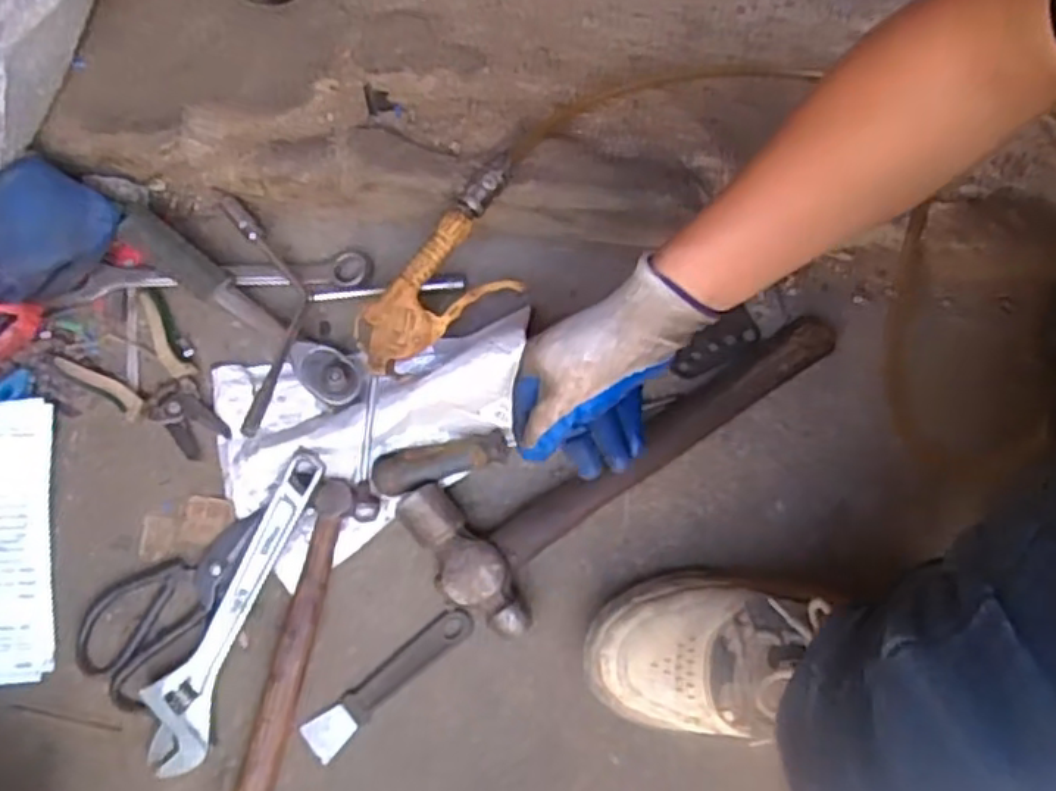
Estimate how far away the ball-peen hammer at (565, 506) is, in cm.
66.9
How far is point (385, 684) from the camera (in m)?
0.646
